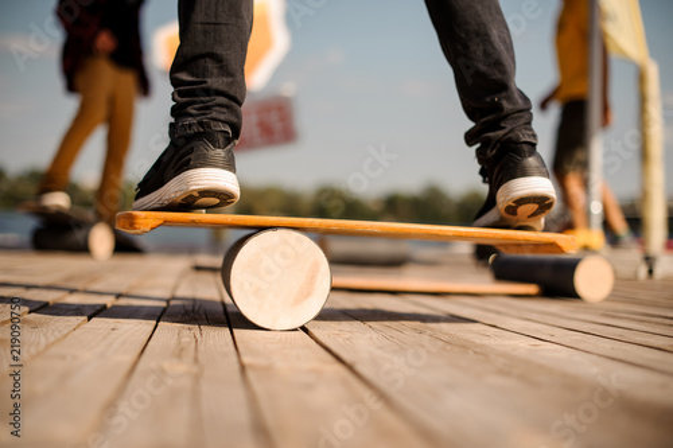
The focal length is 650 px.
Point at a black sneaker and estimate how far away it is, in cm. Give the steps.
Location: (191, 175)
Edge pixels: (133, 201), (233, 156)
Span in pixels = √((233 - 133)² + (201 - 156)²) = 110 px
Actual span ≈ 17.8 cm
Distance from the camera = focal length · actual span / span in pixels = 650 · 17.8 / 110 = 105.2 cm
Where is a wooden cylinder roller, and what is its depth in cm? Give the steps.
Location: (559, 275)
Edge pixels: (491, 265), (614, 281)
Span in pixels = √((614 - 491)² + (281 - 265)²) = 124 px
Actual span ≈ 33.4 cm
Distance from the camera = focal length · actual span / span in pixels = 650 · 33.4 / 124 = 175.1 cm
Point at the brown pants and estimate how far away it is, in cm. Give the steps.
Location: (93, 112)
Edge pixels: (96, 214), (111, 61)
Span in pixels = √((111 - 96)² + (214 - 61)²) = 154 px
Actual span ≈ 66.1 cm
Distance from the camera = focal length · actual span / span in pixels = 650 · 66.1 / 154 = 279.0 cm
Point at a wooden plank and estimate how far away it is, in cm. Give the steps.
Location: (354, 228)
Edge pixels: (120, 215), (572, 244)
Span in pixels = √((572 - 120)² + (244 - 215)²) = 453 px
Actual span ≈ 79.6 cm
Distance from the camera = focal length · actual span / span in pixels = 650 · 79.6 / 453 = 114.2 cm
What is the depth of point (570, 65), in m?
2.885
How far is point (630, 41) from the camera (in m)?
2.785
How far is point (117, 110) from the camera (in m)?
2.839
